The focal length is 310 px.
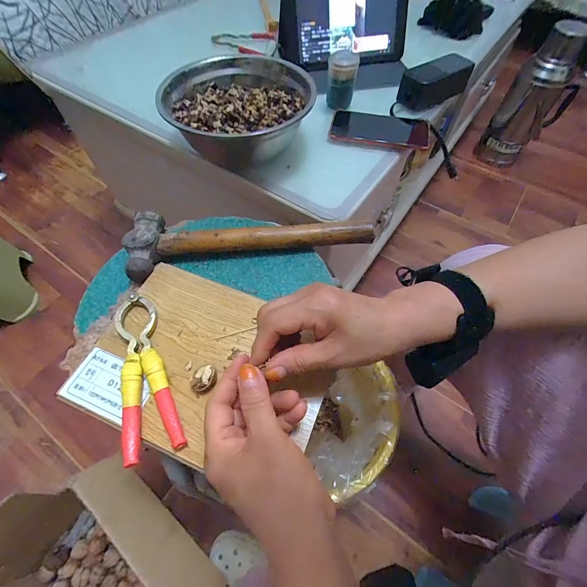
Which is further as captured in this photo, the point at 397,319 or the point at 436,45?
the point at 436,45

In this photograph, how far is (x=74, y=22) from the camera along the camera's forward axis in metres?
1.14

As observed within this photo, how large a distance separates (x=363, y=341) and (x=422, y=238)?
2.782ft

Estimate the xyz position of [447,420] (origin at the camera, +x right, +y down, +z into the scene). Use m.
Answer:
(0.353, 0.291, 0.701)

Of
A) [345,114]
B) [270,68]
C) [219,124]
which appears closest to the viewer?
[219,124]

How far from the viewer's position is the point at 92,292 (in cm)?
35.8

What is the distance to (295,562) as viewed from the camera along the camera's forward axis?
166mm

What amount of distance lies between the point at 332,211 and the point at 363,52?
0.43 m

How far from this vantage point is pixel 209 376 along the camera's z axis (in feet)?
0.92

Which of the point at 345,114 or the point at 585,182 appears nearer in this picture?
the point at 345,114

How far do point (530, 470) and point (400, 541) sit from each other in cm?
38.4

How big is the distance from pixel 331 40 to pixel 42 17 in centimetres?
117.2

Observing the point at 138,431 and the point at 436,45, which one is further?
the point at 436,45

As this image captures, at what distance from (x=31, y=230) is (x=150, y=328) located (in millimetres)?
1044

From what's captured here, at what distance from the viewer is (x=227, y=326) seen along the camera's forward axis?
1.056 ft

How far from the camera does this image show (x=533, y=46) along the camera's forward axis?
1.24 metres

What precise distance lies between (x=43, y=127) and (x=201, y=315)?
1.42m

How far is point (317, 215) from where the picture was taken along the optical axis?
0.42 metres

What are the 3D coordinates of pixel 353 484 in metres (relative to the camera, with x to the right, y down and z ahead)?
(0.082, 0.262, 0.420)

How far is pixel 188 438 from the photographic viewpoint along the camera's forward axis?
266 millimetres

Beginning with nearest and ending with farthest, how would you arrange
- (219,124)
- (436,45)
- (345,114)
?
(219,124)
(345,114)
(436,45)

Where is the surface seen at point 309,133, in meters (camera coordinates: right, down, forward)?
(0.027, -0.272, 0.520)

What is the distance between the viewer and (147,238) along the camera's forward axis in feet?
1.17
